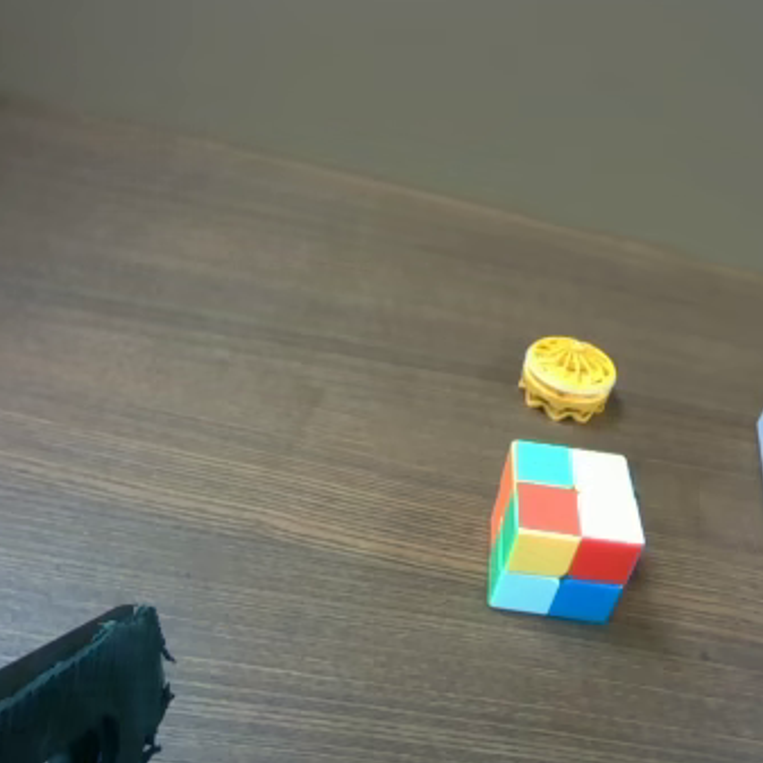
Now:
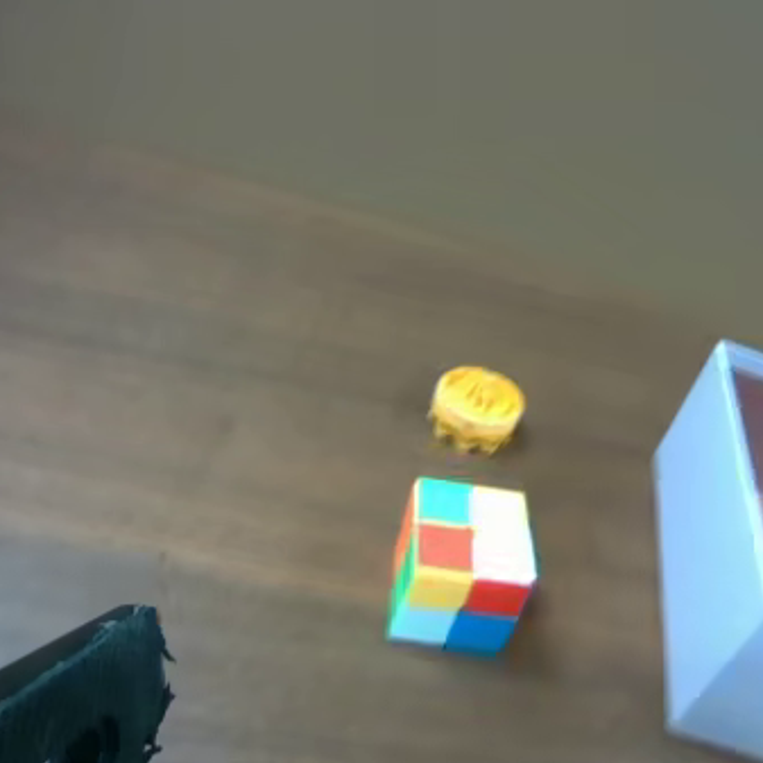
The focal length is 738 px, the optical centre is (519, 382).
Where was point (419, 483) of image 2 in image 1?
[516, 445]
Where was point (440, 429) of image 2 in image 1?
[530, 399]
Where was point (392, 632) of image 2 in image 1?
[493, 601]
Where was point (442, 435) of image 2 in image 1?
[533, 406]
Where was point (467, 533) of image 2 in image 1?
[571, 493]
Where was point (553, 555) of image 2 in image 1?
[658, 523]
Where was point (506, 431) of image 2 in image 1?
[599, 399]
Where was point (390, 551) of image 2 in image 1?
[487, 518]
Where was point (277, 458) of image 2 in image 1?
[366, 428]
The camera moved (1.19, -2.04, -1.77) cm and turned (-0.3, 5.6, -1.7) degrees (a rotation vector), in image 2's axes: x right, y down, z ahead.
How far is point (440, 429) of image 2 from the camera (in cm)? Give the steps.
Match in image 1: (530, 399)
Lens distortion: small
Without the rotation = (530, 399) rotated by (0.3, -5.6, 1.7) degrees = (457, 394)
Shift in y = 394 - 429 = -35 px
Pixels from centre = 394 - 382 = 12 px
Depth = (focal length · move down - pixels from centre · move ahead) / shift = (738 · (-2.04) - 12 · (-1.77)) / (-35) = (-1505.52 - (-21.24)) / (-35) = -1484.28 / (-35) = 42.4 cm
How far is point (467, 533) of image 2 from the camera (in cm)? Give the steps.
Match in image 1: (571, 493)
Lens distortion: small
Without the rotation = (571, 493) rotated by (0.3, -5.6, 1.7) degrees = (496, 489)
Shift in y = 489 - 533 = -44 px
Pixels from centre = 489 - 382 = 107 px
Depth = (focal length · move down - pixels from centre · move ahead) / shift = (738 · (-2.04) - 107 · (-1.77)) / (-44) = (-1505.52 - (-189.39)) / (-44) = -1316.13 / (-44) = 29.9 cm
